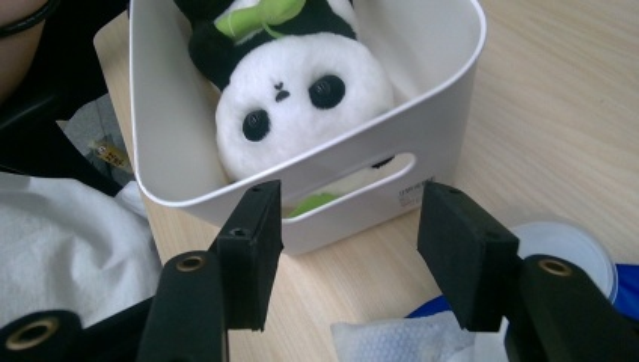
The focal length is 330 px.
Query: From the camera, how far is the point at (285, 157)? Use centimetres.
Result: Around 20.6 centimetres.
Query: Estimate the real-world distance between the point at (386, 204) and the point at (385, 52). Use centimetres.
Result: Best guess: 19.5 centimetres.
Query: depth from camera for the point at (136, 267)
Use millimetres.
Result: It's 401 millimetres away.
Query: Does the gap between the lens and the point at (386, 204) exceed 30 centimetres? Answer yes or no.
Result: no
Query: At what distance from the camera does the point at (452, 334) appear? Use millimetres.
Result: It's about 180 millimetres away.
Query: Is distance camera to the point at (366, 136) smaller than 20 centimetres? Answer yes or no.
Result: yes
